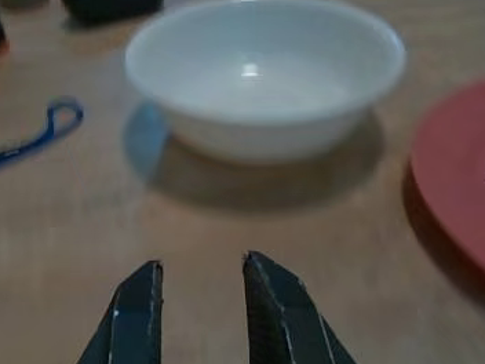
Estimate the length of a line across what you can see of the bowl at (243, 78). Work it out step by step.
Actual size ≈ 14.4 cm
Opposite edges: (128, 78), (400, 78)
Size in pixels = 400 − 128 = 272 px
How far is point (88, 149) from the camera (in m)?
0.349
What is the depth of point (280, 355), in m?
0.080
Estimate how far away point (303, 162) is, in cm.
32.1
